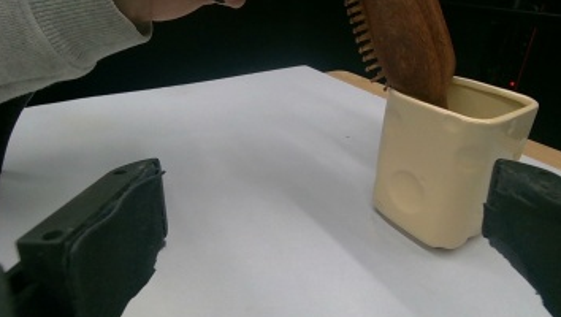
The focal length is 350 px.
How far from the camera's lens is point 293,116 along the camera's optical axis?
1.578ft

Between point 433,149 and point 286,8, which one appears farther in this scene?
point 286,8

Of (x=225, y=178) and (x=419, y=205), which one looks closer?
(x=419, y=205)

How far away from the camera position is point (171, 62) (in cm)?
109.2

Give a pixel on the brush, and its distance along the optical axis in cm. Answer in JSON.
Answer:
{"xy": [406, 24], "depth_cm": 23.8}

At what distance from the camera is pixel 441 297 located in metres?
0.223

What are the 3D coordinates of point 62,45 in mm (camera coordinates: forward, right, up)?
(242, -151, 79)

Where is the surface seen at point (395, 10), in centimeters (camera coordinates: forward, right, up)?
(23.7, 8.1, 10.5)

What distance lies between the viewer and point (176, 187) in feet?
1.092

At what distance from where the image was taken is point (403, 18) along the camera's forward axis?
0.238m

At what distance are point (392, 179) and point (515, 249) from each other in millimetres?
189

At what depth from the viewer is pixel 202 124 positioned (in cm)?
45.8

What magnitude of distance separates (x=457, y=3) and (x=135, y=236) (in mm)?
1355

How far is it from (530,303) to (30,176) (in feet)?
1.427

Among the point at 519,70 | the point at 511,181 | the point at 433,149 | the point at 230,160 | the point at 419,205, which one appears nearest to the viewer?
the point at 511,181

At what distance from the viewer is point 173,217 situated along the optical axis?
0.968 feet

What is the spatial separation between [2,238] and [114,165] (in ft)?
0.376

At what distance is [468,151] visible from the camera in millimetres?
209

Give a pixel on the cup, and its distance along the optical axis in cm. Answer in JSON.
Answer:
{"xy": [436, 173], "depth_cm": 22.6}
